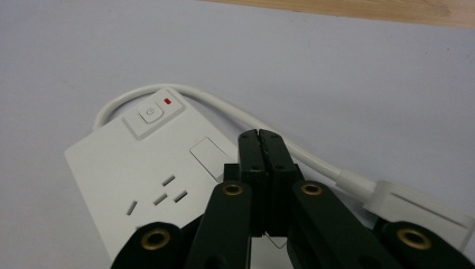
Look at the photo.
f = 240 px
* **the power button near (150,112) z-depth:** 16 cm.
